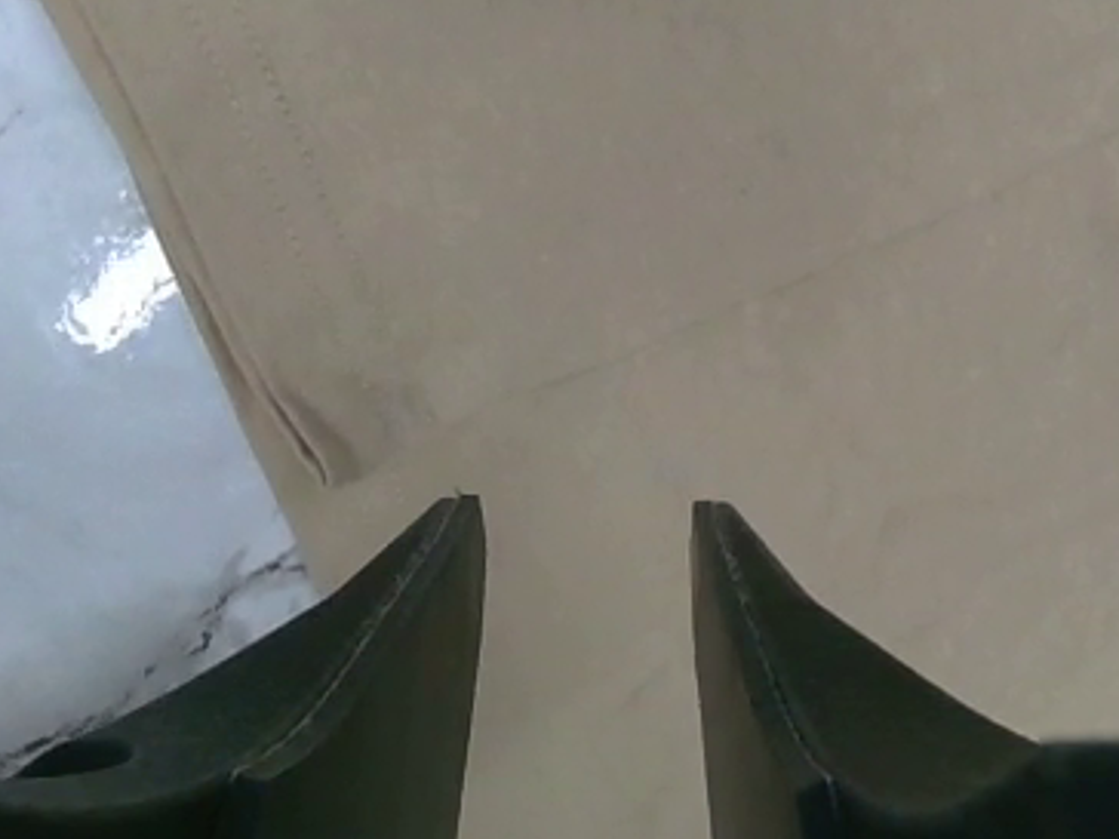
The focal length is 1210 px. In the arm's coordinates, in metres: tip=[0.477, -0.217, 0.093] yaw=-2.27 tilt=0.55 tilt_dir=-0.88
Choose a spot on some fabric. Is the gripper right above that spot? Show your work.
Fabric: at (966, 99)
Spot straight below the gripper: (553, 354)
Offset right in the picture ≈ 0.071 m
Offset up in the picture ≈ 0.043 m
Picture right, in the arm's axes = (cos(yaw), sin(yaw)) = (cos(-2.27), sin(-2.27)) = (-0.644, -0.765)
Picture up, in the arm's axes = (-sin(yaw), cos(yaw)) = (0.765, -0.644)
Move = offset right * picture right + offset up * picture up = 0.071 * (-0.644, -0.765) + 0.043 * (0.765, -0.644) = (-0.013, -0.082) m
Goal = tip + move = (0.477, -0.217) + (-0.013, -0.082) = (0.464, -0.299) m
Distance to move = sqrt((-0.013)^2 + (-0.082)^2) = 0.083 m
Lined up (within 0.02 m)? 0.083 >= 0.02, so no
